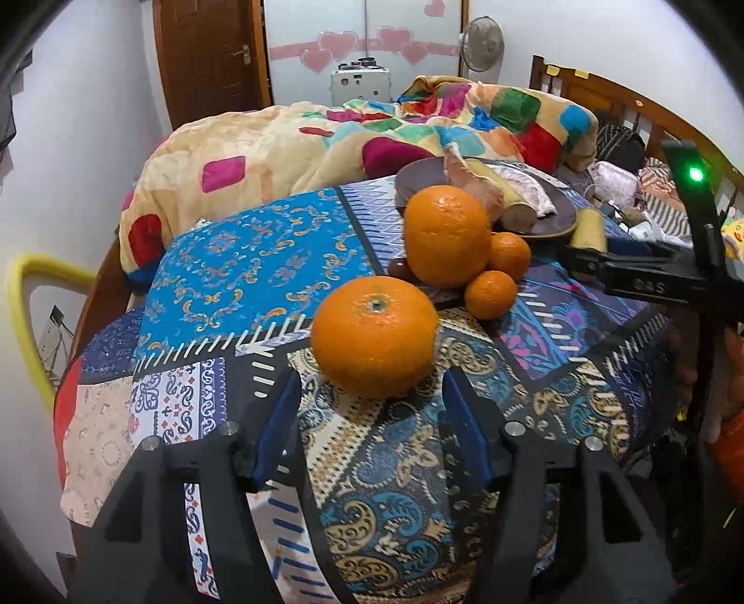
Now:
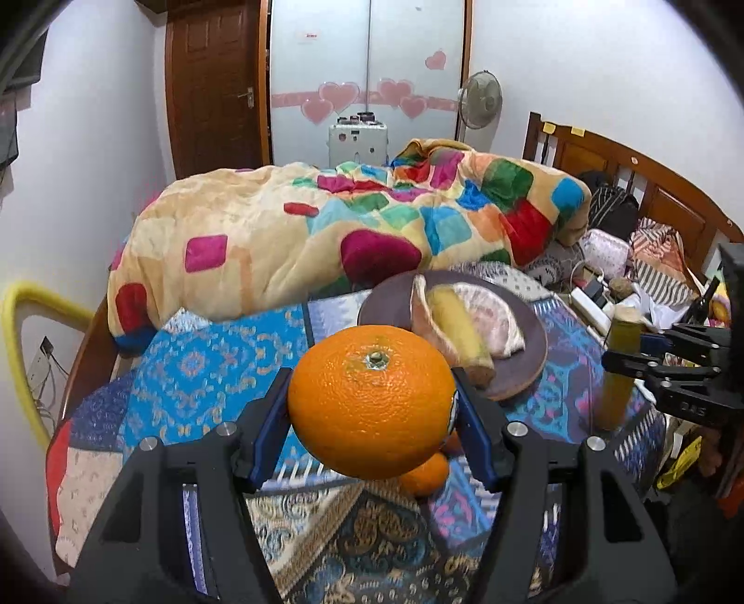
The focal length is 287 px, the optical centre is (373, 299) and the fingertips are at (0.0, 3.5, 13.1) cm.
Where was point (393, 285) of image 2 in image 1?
[422, 163]
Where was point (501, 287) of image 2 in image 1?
[525, 171]
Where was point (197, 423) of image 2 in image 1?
[228, 289]
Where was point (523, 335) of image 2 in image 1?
[552, 202]
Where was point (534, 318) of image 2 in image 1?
[561, 193]
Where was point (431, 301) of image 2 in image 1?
[466, 162]
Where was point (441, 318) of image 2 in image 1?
[477, 176]
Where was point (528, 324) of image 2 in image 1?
[556, 195]
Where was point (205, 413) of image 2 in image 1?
[237, 279]
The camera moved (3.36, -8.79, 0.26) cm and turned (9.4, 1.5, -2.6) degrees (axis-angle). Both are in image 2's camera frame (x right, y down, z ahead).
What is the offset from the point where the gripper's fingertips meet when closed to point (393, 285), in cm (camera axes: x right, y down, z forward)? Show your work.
Same point in image 1: (422, 163)
Lens distortion: too large to triangulate
Estimated depth ≈ 33.0 cm
Right of the camera = (x − centre x) × depth ÷ focal length = (393 − 373) × 33.0 ÷ 287 = 2.3 cm
Down from the camera = (y − centre y) × depth ÷ focal length = (285 − 299) × 33.0 ÷ 287 = -1.6 cm
Offset = (right, down, depth) − fingertips = (2.3, -1.6, 33.0) − (0.0, 3.5, 13.1) = (2.3, -5.1, 19.9) cm
Between the fingers? no
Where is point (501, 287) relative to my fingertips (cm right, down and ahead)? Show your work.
Same point in image 1: (525, 171)
Lens distortion: too large to triangulate
Estimated depth ≈ 32.6 cm
Right of the camera ≈ 15.7 cm
Down from the camera ≈ -1.5 cm
Offset = (right, down, depth) − fingertips = (15.7, -1.5, 32.6) − (0.0, 3.5, 13.1) = (15.7, -5.0, 19.5) cm
Between the fingers? no
